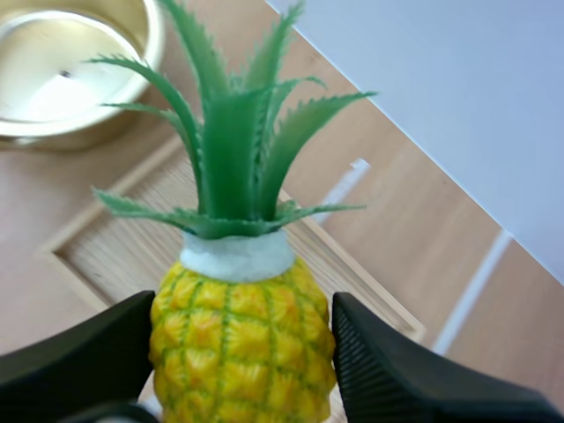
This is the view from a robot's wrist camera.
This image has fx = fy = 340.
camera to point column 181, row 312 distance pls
roughly 3.7 inches
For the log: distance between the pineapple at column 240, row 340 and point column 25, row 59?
roughly 12.3 inches
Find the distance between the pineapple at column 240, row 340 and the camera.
roughly 3.4 inches
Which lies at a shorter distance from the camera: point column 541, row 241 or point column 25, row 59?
point column 25, row 59
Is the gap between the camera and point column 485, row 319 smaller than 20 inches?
yes
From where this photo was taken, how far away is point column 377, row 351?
roughly 3.1 inches
